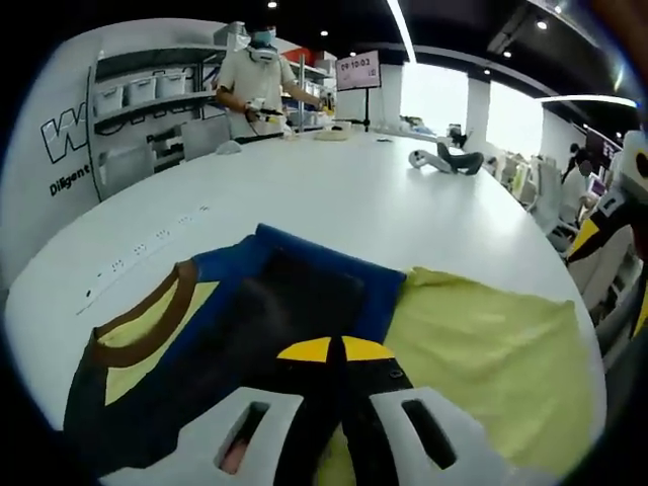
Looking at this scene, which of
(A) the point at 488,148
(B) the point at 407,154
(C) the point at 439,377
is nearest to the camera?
(C) the point at 439,377

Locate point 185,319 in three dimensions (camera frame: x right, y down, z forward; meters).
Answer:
(-0.106, 0.057, 0.126)

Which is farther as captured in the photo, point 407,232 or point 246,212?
point 246,212

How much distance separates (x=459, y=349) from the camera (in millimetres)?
114

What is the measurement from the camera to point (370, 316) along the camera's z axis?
135mm

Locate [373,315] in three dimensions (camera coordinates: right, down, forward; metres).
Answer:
(0.029, 0.049, 0.136)

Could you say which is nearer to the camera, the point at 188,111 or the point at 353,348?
the point at 353,348

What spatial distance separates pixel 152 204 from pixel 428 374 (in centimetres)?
51.4

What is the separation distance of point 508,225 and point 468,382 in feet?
1.042

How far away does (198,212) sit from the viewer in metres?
0.286

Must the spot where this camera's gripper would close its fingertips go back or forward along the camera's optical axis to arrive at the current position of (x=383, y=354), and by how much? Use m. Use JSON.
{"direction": "back", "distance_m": 0.042}

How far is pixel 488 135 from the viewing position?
12.372ft

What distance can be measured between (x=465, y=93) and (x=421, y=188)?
5681mm

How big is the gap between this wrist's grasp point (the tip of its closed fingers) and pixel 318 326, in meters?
0.011

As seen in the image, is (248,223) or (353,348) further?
(248,223)

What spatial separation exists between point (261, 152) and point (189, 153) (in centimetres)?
127.1

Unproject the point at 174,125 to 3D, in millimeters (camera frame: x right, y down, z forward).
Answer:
(-1795, -1364, 1728)

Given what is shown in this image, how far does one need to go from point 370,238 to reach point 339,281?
0.292ft

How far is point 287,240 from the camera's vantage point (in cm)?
19.3

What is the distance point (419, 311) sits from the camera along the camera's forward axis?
0.146 meters

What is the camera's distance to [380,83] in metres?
1.347

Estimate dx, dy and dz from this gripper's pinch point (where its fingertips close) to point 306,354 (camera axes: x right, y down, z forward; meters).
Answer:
(-0.007, -0.002, -0.041)

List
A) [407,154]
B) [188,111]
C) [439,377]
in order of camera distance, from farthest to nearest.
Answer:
1. [188,111]
2. [407,154]
3. [439,377]

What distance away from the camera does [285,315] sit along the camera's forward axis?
0.136 m

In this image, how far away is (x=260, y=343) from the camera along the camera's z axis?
0.117 meters

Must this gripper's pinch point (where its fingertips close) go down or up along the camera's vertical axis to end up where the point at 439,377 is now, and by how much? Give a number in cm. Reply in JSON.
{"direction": "down", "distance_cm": 3.2}

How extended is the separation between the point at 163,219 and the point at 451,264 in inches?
15.86
